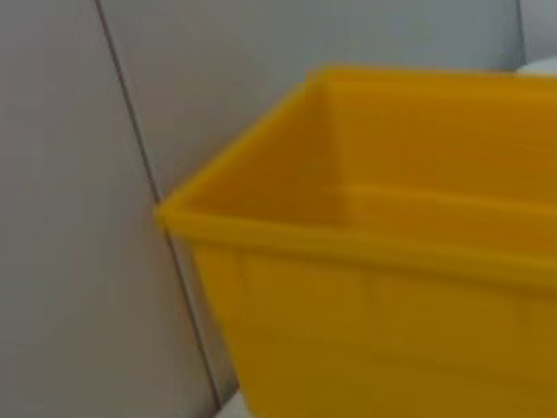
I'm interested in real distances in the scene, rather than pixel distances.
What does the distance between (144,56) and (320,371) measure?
0.151 metres

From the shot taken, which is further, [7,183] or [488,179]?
[488,179]

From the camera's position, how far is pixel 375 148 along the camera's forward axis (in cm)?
59.6

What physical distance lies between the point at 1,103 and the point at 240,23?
6.24 inches

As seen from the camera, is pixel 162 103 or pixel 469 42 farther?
pixel 469 42

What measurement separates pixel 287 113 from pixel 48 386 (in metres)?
0.168

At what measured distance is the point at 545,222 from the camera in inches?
22.16

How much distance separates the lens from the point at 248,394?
561 mm

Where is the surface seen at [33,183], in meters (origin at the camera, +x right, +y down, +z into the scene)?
(-0.093, -0.010, 0.477)

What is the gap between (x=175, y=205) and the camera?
1.669 ft

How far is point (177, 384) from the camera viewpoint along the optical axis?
56.4cm

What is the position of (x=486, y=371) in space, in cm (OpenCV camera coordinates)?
(7.8, 6.1, 46.6)

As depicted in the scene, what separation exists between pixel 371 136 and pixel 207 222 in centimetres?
12.9

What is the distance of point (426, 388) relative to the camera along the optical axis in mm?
491

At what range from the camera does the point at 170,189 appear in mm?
549

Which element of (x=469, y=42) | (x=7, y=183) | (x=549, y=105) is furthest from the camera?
(x=469, y=42)

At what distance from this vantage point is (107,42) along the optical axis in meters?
0.510

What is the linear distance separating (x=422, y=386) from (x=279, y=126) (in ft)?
0.464

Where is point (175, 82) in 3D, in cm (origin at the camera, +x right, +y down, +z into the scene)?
(-4.5, -5.4, 54.7)

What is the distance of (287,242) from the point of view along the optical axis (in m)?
0.476

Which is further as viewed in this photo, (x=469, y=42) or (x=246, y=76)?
(x=469, y=42)

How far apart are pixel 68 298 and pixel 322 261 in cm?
10.4

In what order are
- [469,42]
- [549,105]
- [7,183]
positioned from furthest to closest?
[469,42] > [549,105] > [7,183]
